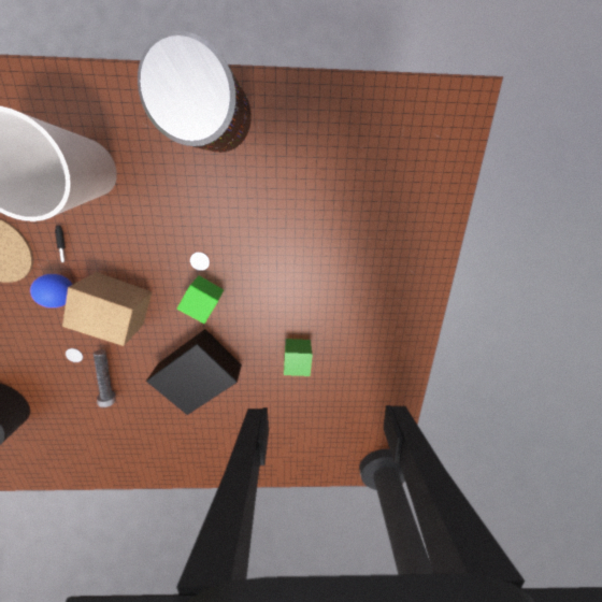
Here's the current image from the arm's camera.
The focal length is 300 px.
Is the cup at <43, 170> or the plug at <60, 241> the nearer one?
the cup

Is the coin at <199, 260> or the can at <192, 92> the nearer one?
the can

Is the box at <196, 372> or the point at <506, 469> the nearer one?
the box at <196, 372>

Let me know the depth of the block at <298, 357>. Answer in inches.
approx. 16.3 in

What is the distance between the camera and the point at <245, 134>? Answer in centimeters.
approx. 32.3 cm

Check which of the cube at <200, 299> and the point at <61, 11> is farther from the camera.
the point at <61, 11>

